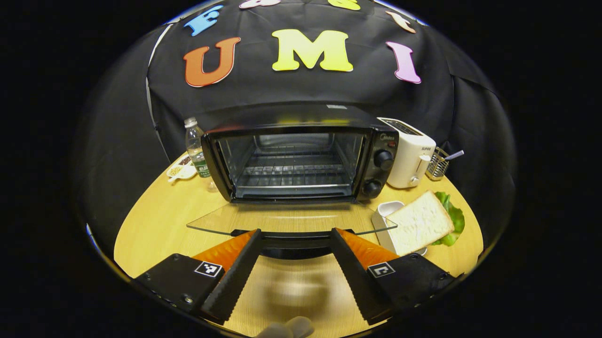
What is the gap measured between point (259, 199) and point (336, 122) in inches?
8.48

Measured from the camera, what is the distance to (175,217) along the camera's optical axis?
0.866 feet

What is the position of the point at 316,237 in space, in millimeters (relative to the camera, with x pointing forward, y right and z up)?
(140, 17, -75)

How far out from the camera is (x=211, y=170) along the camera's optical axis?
0.245m

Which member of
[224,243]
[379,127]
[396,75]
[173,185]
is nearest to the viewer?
[224,243]

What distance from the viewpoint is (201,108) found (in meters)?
0.529

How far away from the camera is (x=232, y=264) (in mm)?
78

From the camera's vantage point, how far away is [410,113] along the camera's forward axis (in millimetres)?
530

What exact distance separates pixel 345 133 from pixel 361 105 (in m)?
0.473

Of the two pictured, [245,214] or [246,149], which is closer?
[245,214]

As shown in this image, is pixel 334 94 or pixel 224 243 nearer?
pixel 224 243

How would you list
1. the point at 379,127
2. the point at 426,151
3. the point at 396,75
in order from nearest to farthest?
the point at 379,127, the point at 426,151, the point at 396,75

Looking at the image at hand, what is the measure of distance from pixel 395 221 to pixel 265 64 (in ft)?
2.347

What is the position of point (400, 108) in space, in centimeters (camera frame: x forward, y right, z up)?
(53.1, 47.9, 34.6)

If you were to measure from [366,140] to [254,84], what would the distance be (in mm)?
539

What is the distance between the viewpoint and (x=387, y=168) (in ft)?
0.727

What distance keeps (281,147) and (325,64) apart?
451 mm

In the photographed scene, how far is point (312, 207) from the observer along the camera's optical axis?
0.993 ft

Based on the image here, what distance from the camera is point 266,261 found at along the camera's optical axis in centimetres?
20.4

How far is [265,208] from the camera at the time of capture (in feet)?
1.001

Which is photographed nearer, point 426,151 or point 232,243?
point 232,243

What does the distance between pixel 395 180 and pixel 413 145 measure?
0.110 m

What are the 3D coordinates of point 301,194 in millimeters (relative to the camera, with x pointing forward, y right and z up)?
(288, 5, -48)
